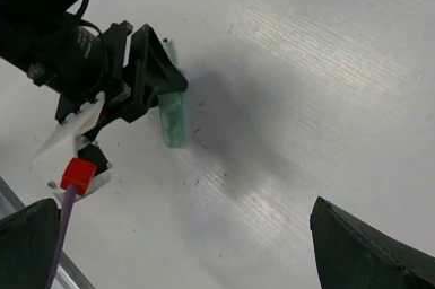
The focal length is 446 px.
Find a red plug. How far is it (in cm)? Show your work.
Location: (79, 174)
Edges: (74, 186), (84, 160)
Span in the image = √((84 − 74)² + (186 − 160)²) = 28 px
True span ≈ 2.0 cm
Depth = focal length × true span / span in the image = 446 × 2.0 / 28 = 31.9 cm
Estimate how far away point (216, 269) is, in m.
0.427
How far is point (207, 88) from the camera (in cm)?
44.5
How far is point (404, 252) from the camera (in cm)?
9.8
